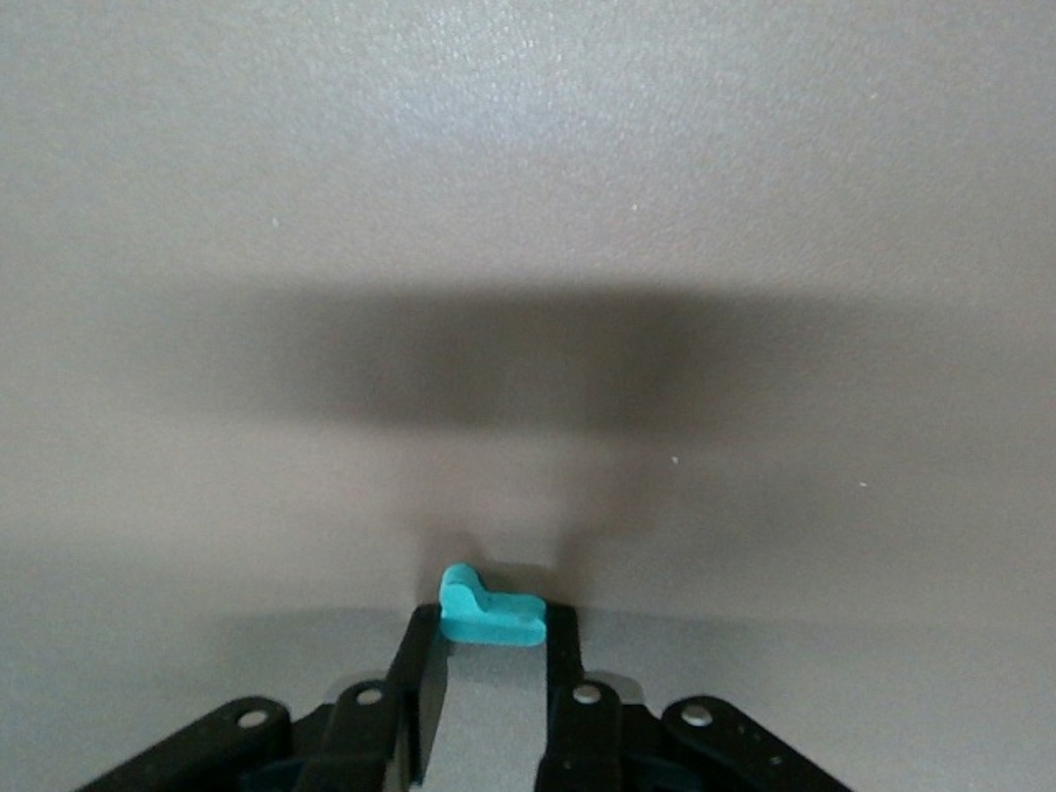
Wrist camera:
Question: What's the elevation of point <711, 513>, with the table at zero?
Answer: 0.0 cm

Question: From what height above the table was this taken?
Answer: 13.2 cm

